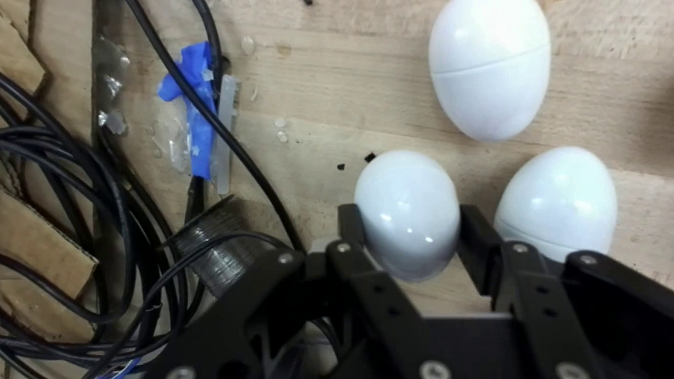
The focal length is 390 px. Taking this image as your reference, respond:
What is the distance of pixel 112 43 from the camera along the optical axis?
0.224 metres

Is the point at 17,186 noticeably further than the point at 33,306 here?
No

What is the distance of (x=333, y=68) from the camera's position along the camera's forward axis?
7.92 inches

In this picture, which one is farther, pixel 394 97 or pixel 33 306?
pixel 33 306

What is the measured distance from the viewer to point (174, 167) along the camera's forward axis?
9.08 inches

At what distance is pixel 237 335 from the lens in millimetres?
87

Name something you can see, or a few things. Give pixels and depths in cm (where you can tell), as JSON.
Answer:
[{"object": "white egg", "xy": [407, 206], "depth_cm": 14.5}, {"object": "wire spool", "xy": [221, 252]}]

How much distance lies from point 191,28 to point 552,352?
226 millimetres

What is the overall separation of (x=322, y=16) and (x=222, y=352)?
0.166 metres

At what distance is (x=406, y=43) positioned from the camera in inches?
7.35

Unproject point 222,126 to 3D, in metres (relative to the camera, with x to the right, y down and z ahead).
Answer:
(-0.062, -0.035, 0.207)

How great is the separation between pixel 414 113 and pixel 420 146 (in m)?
0.018

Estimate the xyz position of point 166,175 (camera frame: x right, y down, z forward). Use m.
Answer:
(-0.116, -0.011, 0.260)

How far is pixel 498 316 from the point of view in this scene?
0.097 m

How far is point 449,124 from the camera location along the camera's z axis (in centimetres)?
19.3

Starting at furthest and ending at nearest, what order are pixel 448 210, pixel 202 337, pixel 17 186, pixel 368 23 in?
pixel 17 186 > pixel 368 23 > pixel 448 210 > pixel 202 337

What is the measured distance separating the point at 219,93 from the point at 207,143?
0.029 meters

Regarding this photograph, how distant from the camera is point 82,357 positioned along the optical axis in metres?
0.271
